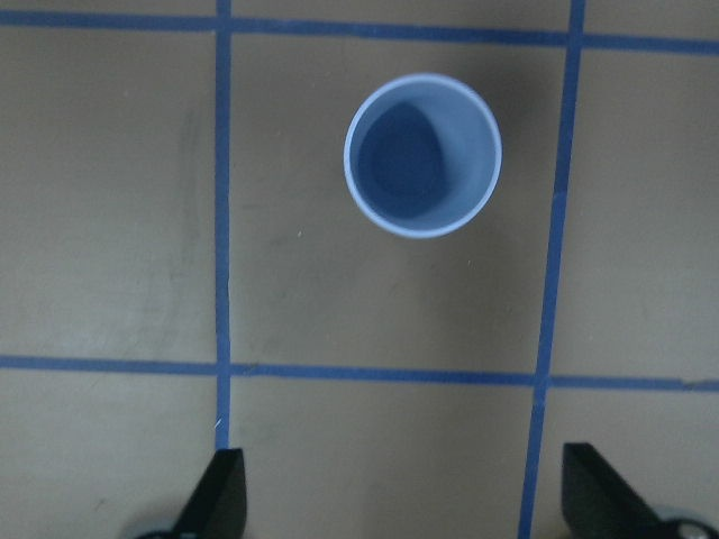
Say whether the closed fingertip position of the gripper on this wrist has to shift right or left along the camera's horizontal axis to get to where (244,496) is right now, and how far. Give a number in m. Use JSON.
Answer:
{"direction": "left", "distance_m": 0.045}

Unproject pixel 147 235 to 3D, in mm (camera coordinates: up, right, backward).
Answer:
(24, -150, -366)

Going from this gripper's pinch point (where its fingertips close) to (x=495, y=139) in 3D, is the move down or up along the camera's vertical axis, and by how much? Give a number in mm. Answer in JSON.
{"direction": "up", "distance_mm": 121}

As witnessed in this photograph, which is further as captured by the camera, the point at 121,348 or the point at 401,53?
the point at 121,348

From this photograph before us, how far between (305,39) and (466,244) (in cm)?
17.7

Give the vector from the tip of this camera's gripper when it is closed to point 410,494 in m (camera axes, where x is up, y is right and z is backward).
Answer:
(-0.115, 0.026, -0.241)

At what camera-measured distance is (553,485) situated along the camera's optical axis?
40.1 cm

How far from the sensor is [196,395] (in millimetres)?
386

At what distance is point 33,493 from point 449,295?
1.151 feet

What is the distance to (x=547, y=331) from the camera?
0.381 metres

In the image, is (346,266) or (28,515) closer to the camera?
(346,266)

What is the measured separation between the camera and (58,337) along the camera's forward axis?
37.8 centimetres

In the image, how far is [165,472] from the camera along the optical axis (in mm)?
396

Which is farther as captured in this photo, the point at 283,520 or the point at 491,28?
the point at 283,520

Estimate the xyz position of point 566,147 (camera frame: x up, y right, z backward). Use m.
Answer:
(0.084, 0.141, -0.360)

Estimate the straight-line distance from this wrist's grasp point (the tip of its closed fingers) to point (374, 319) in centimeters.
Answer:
21.9

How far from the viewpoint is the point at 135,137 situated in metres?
0.355

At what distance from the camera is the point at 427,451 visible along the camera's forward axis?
15.56 inches

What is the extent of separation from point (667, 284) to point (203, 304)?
0.334 metres

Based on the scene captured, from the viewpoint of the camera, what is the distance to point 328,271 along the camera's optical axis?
0.372m

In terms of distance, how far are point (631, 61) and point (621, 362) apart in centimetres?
21.2

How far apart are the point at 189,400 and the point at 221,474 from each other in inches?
10.92

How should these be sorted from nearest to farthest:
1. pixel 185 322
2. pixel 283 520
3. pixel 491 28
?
pixel 491 28 < pixel 185 322 < pixel 283 520

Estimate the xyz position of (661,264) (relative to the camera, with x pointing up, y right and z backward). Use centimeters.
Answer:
(0.4, 21.4, -37.4)

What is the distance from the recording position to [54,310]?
374 millimetres

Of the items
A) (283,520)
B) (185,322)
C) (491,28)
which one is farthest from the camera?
(283,520)

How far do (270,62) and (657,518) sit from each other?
1.079 feet
